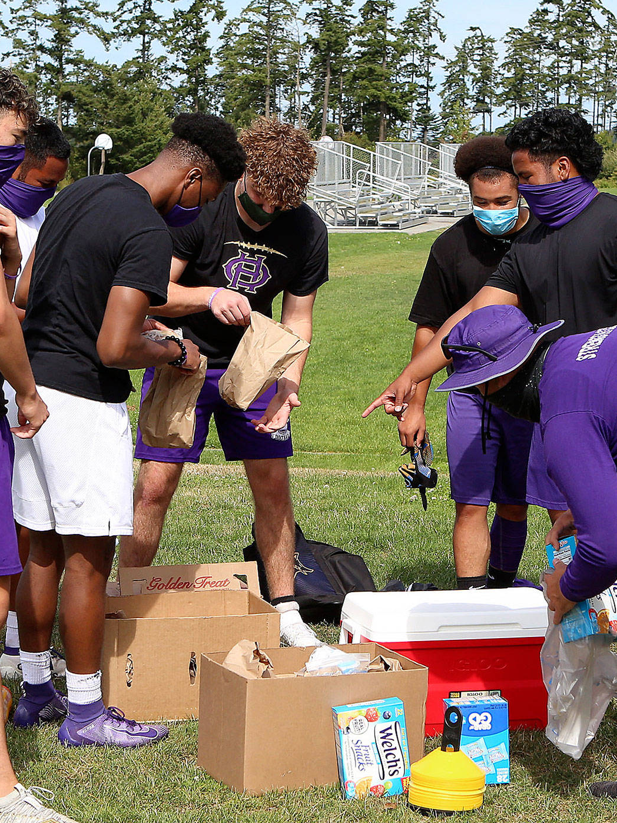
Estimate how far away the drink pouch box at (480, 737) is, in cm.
372.9
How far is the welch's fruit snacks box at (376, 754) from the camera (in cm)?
361.1
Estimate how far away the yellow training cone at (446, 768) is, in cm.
346.5
